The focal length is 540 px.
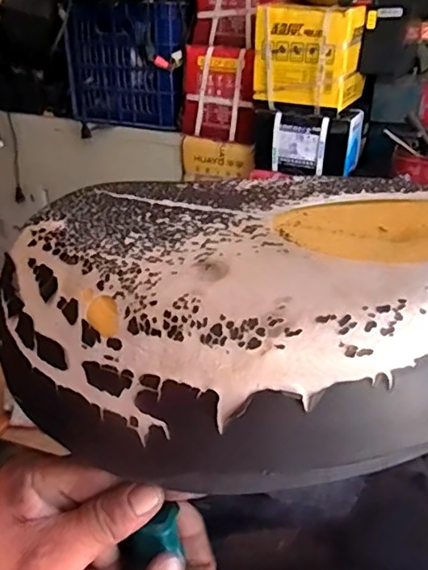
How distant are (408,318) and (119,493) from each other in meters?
0.17

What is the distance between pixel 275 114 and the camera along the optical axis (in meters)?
1.15

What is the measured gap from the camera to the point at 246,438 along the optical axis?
0.22 m

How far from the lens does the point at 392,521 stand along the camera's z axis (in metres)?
0.31

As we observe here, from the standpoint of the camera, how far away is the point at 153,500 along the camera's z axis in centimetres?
27.5

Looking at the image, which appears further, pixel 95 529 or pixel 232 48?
pixel 232 48

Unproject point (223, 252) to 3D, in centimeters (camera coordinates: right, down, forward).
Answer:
(0.4, -1.5, 25.4)

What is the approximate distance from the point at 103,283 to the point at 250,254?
0.07 meters

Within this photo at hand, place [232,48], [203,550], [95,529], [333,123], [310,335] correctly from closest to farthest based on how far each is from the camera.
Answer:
[310,335] → [95,529] → [203,550] → [333,123] → [232,48]

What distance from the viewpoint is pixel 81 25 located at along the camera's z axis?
52.68 inches

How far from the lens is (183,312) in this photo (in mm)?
215

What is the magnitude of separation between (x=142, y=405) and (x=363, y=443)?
0.306 feet

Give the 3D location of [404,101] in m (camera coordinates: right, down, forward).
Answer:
(0.418, -0.405, 1.191)

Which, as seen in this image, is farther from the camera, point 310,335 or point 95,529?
point 95,529

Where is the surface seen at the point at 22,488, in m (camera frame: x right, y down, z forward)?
(-0.096, 0.102, 0.268)

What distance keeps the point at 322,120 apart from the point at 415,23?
371 mm

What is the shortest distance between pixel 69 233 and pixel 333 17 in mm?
909

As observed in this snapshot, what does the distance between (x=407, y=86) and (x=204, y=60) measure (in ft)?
1.49

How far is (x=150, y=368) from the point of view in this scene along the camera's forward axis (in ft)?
0.73

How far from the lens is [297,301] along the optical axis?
0.682 ft

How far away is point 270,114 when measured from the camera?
3.782 feet

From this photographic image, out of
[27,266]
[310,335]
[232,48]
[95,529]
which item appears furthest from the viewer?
[232,48]

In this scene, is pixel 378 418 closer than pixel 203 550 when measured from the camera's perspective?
Yes
